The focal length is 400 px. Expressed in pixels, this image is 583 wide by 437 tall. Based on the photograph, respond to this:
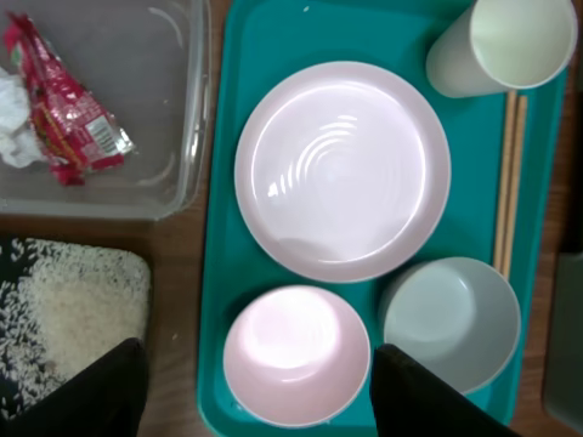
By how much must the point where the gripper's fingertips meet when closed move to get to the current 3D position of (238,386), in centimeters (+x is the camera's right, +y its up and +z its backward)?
(-3.6, -10.4, -22.6)

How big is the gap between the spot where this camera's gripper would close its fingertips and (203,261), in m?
0.26

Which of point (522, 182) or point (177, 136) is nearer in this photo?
point (177, 136)

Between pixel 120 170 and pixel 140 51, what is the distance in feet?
0.33

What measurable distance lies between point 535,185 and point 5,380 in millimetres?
513

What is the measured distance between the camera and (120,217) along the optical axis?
1.090ft

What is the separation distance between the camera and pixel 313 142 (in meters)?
0.35

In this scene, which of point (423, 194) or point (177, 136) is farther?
point (423, 194)

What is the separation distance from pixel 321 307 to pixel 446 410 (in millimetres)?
288

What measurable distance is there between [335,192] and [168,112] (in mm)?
162

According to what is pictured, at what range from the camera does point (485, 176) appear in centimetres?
38.3

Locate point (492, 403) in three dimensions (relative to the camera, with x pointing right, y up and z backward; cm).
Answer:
(19.8, -18.4, -40.3)

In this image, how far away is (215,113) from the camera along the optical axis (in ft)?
1.11

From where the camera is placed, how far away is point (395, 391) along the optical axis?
3.22 inches

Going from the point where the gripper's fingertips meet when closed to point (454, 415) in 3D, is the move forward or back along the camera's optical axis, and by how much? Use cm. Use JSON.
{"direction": "back", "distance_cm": 3.2}

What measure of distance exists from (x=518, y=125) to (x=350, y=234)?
0.608 feet

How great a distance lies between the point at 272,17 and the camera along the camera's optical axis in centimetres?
33.7

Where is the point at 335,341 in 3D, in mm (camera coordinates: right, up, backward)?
(39, -111, -360)

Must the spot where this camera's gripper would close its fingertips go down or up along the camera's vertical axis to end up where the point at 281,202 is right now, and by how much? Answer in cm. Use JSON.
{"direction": "up", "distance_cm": 4.9}

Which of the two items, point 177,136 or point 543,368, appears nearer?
point 177,136

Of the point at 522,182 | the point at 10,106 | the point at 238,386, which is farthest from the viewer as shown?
the point at 522,182

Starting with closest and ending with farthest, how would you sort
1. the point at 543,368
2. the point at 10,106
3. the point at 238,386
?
the point at 10,106
the point at 238,386
the point at 543,368

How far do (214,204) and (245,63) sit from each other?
0.12m

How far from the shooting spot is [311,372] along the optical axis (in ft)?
1.20

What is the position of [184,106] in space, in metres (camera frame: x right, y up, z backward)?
(-0.093, 0.096, -0.333)

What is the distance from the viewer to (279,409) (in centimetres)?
33.3

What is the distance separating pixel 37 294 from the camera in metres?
0.32
